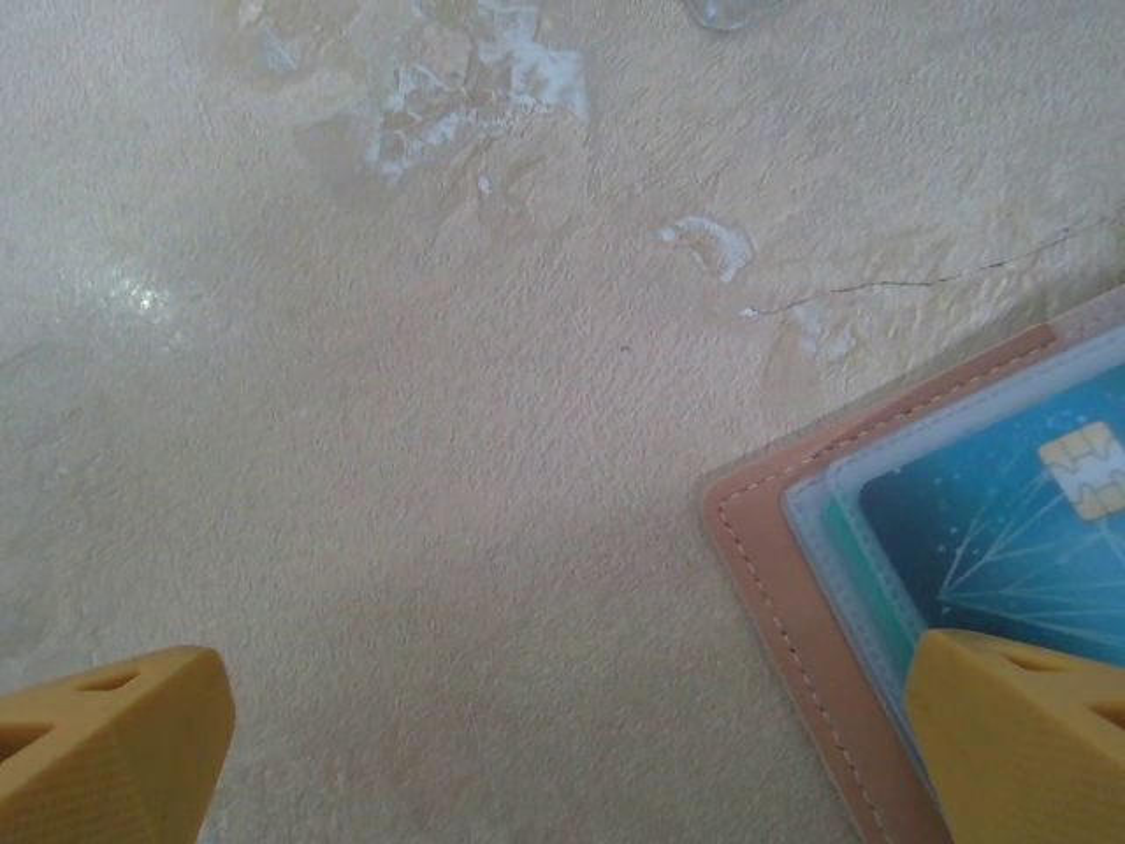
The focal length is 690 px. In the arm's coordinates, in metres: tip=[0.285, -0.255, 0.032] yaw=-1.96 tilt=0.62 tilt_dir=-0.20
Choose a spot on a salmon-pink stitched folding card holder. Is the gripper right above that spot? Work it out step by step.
Salmon-pink stitched folding card holder: at (774, 572)
Where the gripper would land: (574, 647)
Offset right in the image ≈ 0.032 m
Offset up in the image ≈ 0.012 m
Image right, in the arm's axes = (cos(yaw), sin(yaw)) = (cos(-1.96), sin(-1.96)) = (-0.379, -0.925)
Image up, in the arm's axes = (-sin(yaw), cos(yaw)) = (0.925, -0.379)
Move = offset right × image right + offset up × image up = 0.032 × (-0.379, -0.925) + 0.012 × (0.925, -0.379) = (-0.001, -0.034) m
Target = tip + move = (0.285, -0.255) + (-0.001, -0.034) = (0.284, -0.289) m
Length of the move = √((-0.001)² + (-0.034)²) = 0.034 m
Lined up (within 0.02 m)? 0.034 ≥ 0.02, so no
